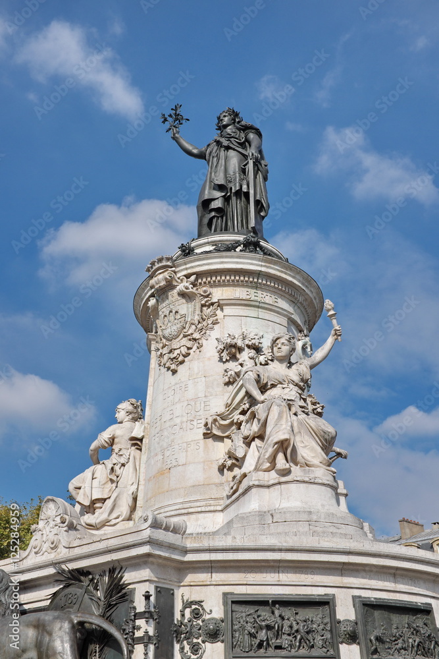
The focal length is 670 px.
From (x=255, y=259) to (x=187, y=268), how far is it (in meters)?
1.72

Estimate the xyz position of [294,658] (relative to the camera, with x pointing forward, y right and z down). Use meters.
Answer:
(9.17, 1.03, 4.51)

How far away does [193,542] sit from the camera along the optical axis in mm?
9930

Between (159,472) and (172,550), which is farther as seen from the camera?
(159,472)

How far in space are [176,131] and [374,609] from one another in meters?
17.3

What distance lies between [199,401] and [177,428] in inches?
30.6

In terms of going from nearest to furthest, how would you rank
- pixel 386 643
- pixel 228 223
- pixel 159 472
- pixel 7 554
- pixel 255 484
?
pixel 386 643 → pixel 255 484 → pixel 159 472 → pixel 228 223 → pixel 7 554

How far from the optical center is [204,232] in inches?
777

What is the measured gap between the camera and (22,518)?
30.3 metres

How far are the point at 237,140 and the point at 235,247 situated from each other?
201 inches

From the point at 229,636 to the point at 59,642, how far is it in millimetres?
2330

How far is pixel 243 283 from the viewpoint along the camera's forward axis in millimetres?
16344

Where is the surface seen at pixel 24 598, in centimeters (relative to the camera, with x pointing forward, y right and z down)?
(1094, -320, 439)

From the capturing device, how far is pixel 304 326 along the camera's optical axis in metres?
17.4

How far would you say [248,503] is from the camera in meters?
11.7

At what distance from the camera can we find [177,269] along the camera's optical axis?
16.8 m

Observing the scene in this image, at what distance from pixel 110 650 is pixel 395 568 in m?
4.37

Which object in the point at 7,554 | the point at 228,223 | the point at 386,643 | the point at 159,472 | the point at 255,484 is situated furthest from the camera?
the point at 7,554

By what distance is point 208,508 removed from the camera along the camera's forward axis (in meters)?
13.2

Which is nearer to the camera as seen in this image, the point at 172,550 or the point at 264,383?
the point at 172,550

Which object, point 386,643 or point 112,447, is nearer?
point 386,643

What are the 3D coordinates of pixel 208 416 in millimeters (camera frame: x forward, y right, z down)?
(14484, -243, 1876)

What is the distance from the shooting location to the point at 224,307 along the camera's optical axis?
16078 mm
